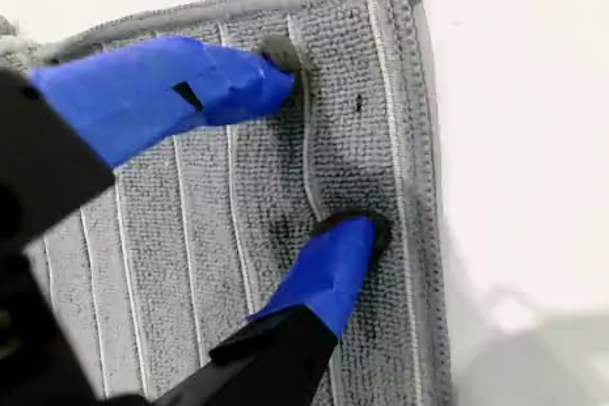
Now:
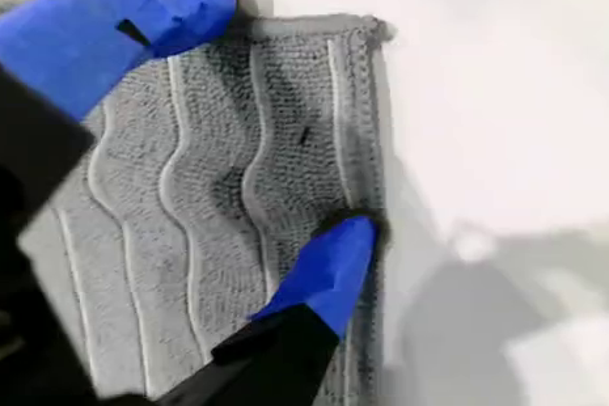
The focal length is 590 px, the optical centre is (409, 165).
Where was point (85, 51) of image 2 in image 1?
moved
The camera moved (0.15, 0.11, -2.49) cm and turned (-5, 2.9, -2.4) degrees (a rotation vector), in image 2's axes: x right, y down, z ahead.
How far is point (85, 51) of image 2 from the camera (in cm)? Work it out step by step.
Match in image 1: it moved, so can't triangulate
Depth ≈ 8.7 cm
